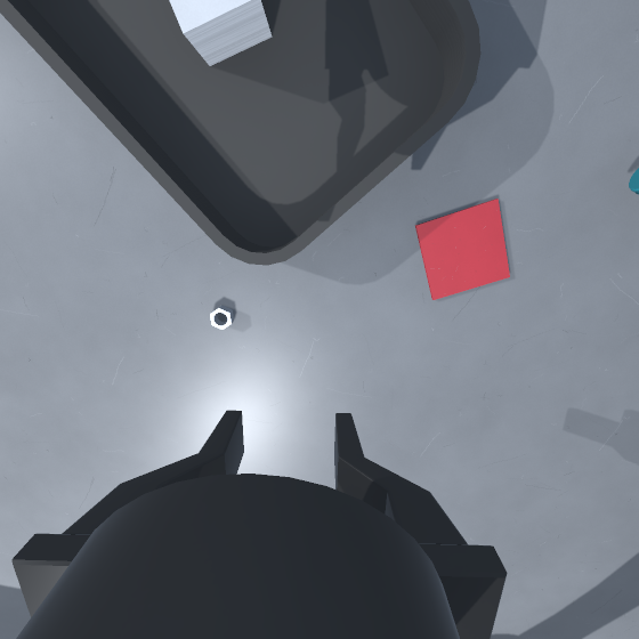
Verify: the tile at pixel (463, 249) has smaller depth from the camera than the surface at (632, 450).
Yes

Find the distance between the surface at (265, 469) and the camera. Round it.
26 centimetres

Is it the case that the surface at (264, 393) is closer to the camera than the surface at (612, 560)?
Yes

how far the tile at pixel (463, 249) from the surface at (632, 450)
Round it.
21 centimetres

